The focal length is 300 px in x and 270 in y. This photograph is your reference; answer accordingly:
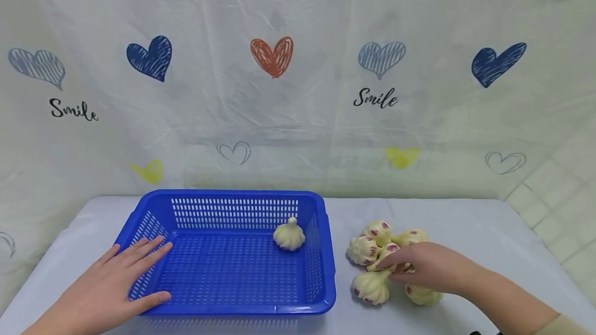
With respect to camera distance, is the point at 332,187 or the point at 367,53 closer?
the point at 367,53

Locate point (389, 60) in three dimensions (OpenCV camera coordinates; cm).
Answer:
(16.5, -21.4, 57.1)

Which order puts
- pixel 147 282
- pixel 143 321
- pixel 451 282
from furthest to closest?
pixel 147 282 > pixel 143 321 > pixel 451 282

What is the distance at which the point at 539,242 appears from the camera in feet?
2.069

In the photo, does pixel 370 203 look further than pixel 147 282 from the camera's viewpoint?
Yes

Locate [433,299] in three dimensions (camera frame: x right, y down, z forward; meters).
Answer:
(0.226, 0.245, 0.488)

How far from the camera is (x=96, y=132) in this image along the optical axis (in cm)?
57.0

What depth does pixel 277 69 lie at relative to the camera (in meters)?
0.583

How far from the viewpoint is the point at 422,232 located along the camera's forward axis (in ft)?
1.893

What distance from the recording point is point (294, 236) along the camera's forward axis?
56.5cm

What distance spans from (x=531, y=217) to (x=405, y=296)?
1.270 ft

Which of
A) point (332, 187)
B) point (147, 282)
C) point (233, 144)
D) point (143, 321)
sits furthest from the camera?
point (332, 187)

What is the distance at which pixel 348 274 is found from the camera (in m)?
0.552

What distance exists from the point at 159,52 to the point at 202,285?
1.538 feet

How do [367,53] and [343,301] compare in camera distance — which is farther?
[367,53]

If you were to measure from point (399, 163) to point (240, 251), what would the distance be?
1.402 feet

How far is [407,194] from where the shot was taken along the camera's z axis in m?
0.789

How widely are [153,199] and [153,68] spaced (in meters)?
0.268

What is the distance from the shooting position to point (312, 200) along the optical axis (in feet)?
1.865

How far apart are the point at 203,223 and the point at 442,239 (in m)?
0.500

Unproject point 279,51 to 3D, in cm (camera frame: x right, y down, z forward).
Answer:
(-3.3, -22.8, 56.2)

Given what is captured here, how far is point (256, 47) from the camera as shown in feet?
1.826

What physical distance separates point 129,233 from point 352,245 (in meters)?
0.398
